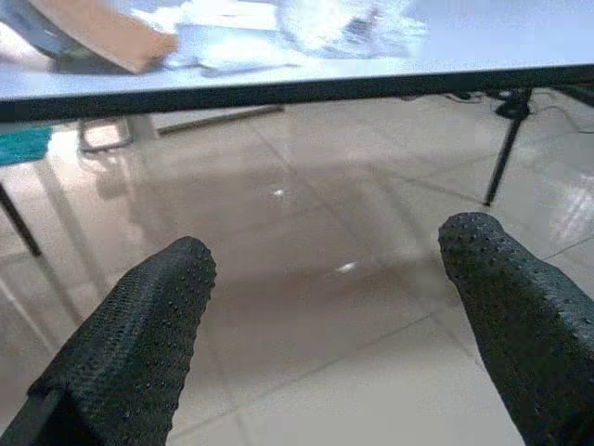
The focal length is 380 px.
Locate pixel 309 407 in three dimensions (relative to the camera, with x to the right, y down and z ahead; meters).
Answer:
(0.017, 0.367, 0.742)

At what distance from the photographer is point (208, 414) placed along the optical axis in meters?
0.729

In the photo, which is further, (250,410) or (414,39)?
(250,410)

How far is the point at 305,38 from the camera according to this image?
1.192ft

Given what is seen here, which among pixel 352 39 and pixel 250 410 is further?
pixel 250 410

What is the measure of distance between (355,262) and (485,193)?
0.565 m

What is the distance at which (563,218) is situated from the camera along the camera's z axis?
45.77 inches

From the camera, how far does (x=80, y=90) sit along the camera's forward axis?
0.304m

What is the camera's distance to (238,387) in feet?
2.519

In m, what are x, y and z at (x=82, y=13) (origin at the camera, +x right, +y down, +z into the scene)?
(-0.185, -0.175, 0.316)

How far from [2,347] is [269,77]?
0.905 m

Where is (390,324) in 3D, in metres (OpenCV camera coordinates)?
(0.207, 0.238, 0.872)

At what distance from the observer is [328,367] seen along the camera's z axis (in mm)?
804

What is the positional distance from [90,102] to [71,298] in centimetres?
78.2

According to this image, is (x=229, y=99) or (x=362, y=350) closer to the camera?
(x=229, y=99)

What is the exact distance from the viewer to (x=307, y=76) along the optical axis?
338 mm

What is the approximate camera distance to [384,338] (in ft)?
2.783

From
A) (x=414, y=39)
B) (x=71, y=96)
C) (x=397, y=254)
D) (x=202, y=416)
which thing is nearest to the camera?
(x=71, y=96)

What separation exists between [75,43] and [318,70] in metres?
0.217

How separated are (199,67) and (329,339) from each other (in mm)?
674

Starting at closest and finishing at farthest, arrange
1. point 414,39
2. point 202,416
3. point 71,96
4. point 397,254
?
1. point 71,96
2. point 414,39
3. point 202,416
4. point 397,254

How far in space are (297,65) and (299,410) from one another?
646 millimetres

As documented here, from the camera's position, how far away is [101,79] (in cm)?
31.5
